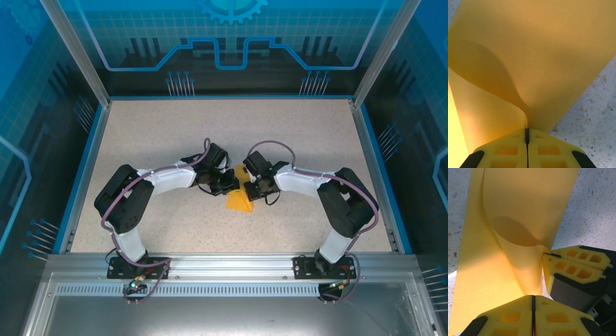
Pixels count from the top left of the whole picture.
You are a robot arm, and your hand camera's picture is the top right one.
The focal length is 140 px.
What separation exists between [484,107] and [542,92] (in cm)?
4.3

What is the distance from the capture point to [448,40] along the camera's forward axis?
92 millimetres

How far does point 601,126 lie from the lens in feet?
0.304

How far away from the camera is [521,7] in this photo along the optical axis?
84 millimetres

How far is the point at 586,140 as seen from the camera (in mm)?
95

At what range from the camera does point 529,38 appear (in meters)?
0.087

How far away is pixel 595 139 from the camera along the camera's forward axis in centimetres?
9.4

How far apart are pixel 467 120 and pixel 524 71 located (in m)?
0.058

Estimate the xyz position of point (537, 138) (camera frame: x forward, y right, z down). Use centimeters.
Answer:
(7.5, 0.3, 3.0)

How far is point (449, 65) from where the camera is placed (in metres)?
0.095

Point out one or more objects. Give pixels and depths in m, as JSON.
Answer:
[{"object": "sheet", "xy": [528, 59], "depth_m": 0.089}]

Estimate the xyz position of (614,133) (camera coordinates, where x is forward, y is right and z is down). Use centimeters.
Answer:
(9.2, 5.4, 3.3)

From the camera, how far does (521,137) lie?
0.249ft

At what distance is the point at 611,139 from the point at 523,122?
0.197 feet

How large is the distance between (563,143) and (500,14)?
0.276 ft
